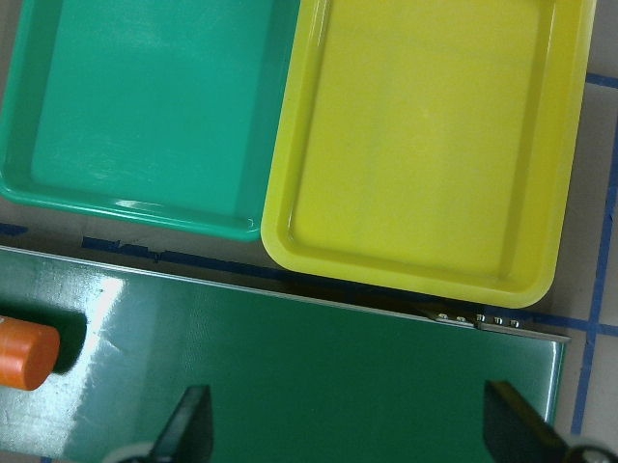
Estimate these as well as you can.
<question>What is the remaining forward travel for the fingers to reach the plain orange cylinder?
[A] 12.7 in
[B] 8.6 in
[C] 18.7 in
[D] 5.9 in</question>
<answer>D</answer>
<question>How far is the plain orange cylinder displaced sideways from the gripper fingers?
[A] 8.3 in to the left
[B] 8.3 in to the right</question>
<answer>A</answer>
